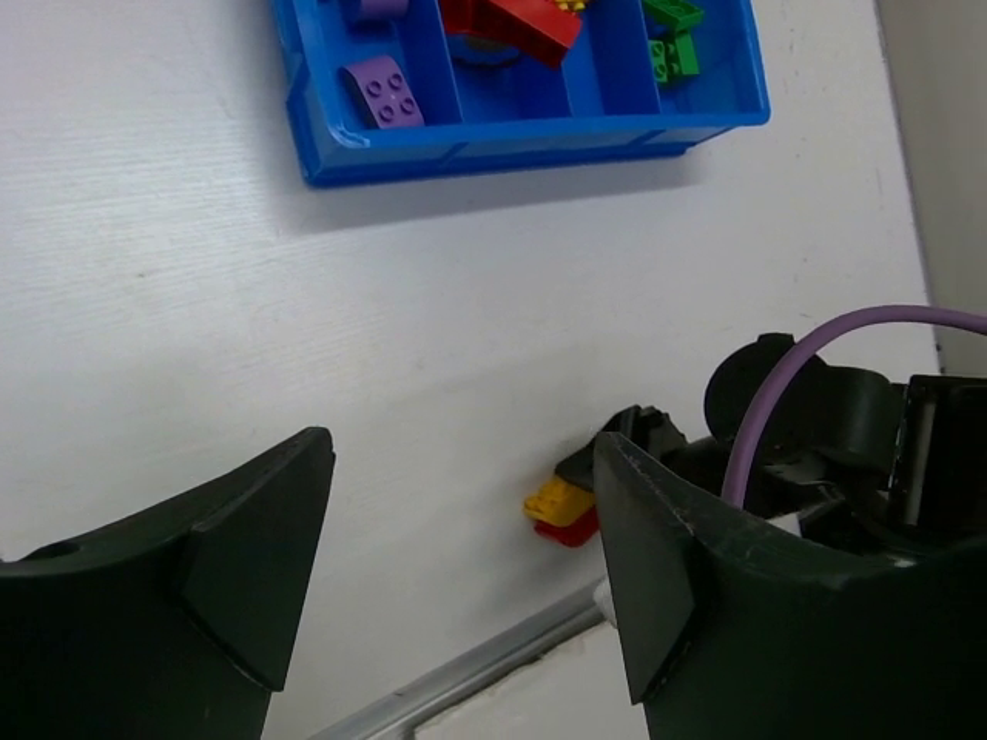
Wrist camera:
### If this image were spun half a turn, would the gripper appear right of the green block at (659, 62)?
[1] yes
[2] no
1

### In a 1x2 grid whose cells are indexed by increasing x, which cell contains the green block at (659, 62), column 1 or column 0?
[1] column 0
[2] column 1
2

